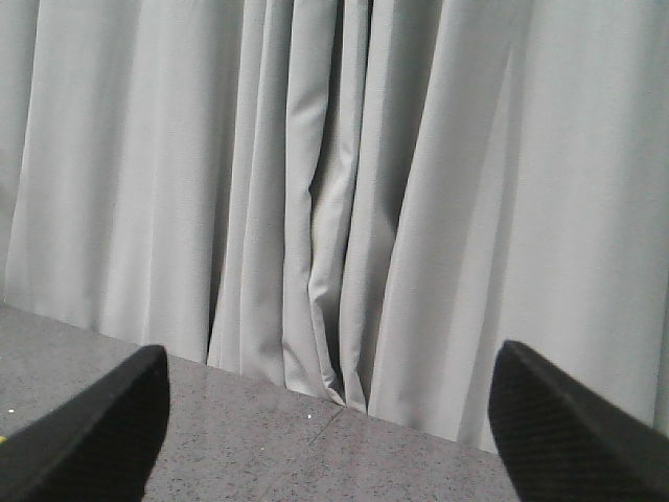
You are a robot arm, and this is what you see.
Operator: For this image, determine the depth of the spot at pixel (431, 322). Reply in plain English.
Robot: In this image, the depth of the spot at pixel (431, 322) is roughly 0.590 meters.
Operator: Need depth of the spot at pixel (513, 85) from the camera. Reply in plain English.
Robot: The spot at pixel (513, 85) has a depth from the camera of 0.567 meters.
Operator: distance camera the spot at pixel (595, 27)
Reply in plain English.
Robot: From the lens, the spot at pixel (595, 27) is about 0.514 meters away.
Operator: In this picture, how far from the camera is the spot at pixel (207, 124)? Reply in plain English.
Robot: From where the picture was taken, the spot at pixel (207, 124) is about 0.671 meters away.
